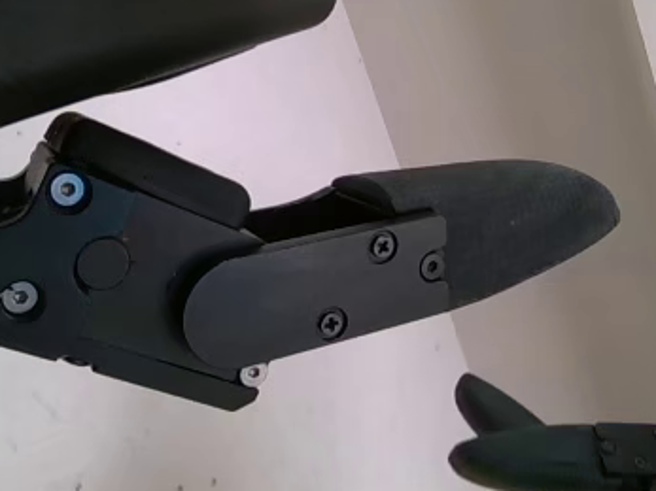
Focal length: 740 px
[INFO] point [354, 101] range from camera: 45.5 centimeters
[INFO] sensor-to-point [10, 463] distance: 19.7 centimeters
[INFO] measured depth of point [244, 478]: 28.6 centimeters
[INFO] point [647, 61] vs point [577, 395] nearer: point [647, 61]
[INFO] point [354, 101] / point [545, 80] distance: 11.1 centimeters
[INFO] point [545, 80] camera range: 42.3 centimeters
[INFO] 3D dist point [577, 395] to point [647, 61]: 22.3 centimeters
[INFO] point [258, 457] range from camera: 29.6 centimeters
